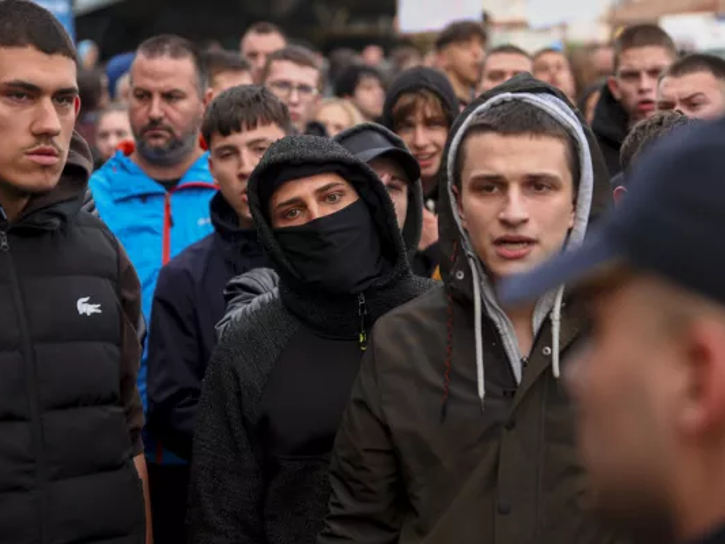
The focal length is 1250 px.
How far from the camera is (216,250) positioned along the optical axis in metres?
5.13

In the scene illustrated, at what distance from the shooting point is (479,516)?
303 cm

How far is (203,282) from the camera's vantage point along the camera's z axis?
197 inches

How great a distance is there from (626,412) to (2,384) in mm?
2396

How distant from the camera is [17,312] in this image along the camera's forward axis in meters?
3.52

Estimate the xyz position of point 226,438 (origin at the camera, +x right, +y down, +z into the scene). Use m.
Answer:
(-0.42, 0.52, 3.87)

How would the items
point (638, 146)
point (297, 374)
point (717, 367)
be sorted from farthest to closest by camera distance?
1. point (638, 146)
2. point (297, 374)
3. point (717, 367)

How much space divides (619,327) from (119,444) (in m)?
2.53

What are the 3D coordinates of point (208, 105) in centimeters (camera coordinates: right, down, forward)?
(-72, -78, 583)

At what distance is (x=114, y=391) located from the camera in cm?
376

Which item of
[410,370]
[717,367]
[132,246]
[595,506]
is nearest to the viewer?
[717,367]

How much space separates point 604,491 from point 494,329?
1.73 m

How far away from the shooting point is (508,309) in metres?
3.24

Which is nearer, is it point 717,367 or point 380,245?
point 717,367

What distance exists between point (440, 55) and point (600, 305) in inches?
339

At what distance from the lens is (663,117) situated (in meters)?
5.00

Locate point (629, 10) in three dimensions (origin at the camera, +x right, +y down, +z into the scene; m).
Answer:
(4.75, -4.66, 22.20)

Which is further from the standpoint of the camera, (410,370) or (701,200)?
(410,370)

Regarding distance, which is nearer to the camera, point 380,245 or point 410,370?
point 410,370

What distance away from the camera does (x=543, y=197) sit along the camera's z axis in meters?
3.35

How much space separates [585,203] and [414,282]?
2.81ft

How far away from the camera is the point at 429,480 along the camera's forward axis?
311 cm

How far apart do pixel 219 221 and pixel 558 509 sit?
2.52 m
